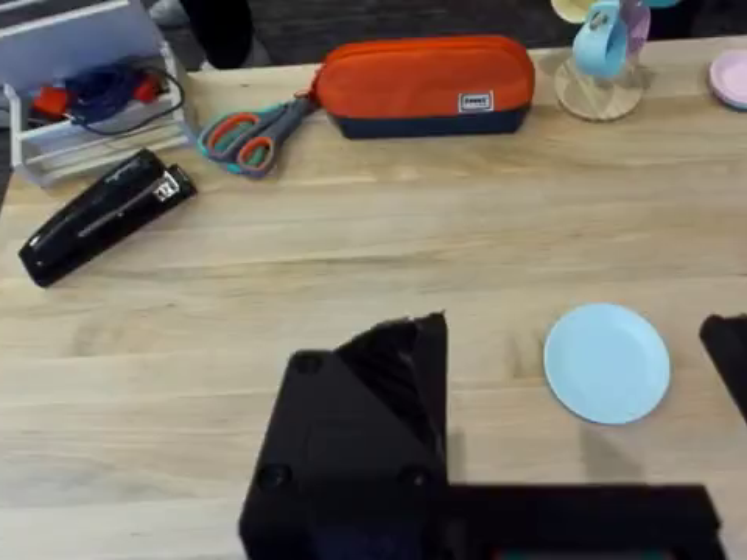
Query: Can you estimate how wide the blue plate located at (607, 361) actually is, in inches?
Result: about 4.6 in
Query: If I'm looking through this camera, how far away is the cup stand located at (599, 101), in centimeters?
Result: about 64.6 cm
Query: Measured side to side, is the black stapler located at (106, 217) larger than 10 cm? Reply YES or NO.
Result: NO
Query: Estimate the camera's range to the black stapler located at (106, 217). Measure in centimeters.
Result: about 58.7 cm
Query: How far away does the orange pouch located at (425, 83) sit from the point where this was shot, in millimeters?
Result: about 591 mm
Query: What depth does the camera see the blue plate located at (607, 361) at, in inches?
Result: about 20.8 in
